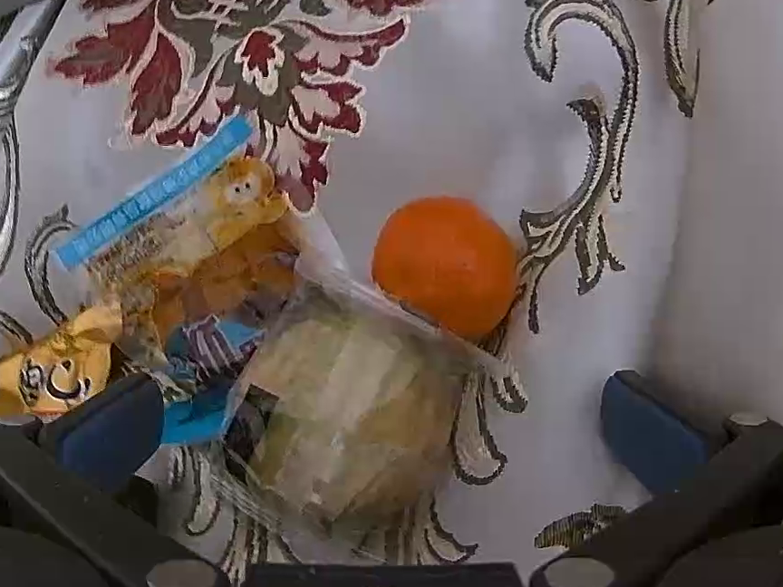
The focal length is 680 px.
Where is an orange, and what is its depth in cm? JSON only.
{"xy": [442, 258], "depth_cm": 15.6}
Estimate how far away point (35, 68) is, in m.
0.24
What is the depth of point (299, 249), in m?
0.20
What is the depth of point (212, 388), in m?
0.18
